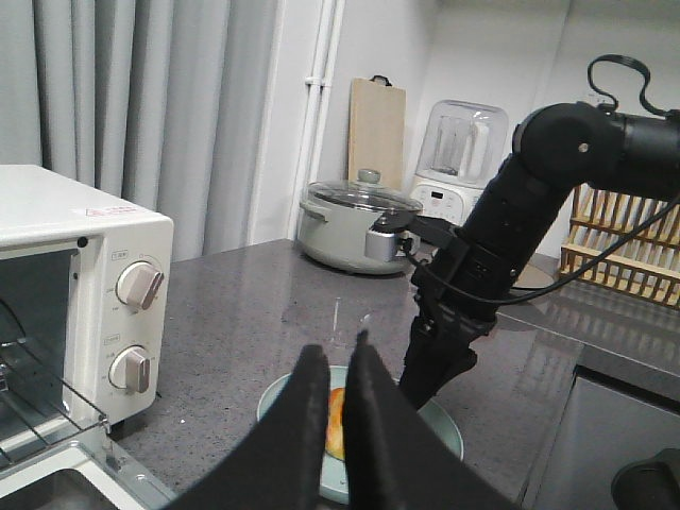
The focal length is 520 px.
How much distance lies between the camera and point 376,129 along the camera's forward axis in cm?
129.0

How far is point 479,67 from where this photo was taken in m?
1.380

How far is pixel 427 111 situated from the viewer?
1477mm

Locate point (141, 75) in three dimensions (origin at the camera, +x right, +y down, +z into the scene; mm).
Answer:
(-299, -237, 793)

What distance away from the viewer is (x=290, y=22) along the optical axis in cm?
101.3

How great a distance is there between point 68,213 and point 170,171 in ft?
1.685

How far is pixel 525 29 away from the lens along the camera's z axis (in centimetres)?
130.2

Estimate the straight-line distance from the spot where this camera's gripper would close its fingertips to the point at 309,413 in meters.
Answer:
0.034

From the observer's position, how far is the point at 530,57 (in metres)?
1.300

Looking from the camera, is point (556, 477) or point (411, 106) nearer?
point (556, 477)

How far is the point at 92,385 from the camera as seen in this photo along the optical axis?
41.0 centimetres

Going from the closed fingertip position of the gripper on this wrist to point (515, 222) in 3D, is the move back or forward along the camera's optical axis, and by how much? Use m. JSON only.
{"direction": "forward", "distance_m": 0.270}

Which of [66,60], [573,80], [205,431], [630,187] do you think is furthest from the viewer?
[573,80]

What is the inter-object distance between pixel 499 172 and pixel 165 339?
0.447 m

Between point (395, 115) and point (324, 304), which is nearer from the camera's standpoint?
point (324, 304)

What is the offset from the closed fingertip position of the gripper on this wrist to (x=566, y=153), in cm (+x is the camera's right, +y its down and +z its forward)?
(15.4, -8.7, 24.1)

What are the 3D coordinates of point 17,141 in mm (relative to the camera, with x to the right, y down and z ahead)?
(-406, -115, 665)

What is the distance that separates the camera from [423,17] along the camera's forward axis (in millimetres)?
1385

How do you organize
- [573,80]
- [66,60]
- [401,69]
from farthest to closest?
1. [401,69]
2. [573,80]
3. [66,60]

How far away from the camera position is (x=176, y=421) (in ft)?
1.647

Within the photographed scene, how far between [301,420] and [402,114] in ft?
4.434

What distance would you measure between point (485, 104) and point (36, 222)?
3.827 feet

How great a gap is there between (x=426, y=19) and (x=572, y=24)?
1.191ft

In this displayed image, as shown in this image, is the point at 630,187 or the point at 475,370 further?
the point at 475,370

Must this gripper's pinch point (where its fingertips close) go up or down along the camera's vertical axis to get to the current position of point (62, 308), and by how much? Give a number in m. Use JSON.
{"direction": "down", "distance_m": 0.025}

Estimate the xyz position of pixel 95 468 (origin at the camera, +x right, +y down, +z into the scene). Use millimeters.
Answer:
(-176, 168, 379)

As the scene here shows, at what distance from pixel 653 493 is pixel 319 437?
1.663ft
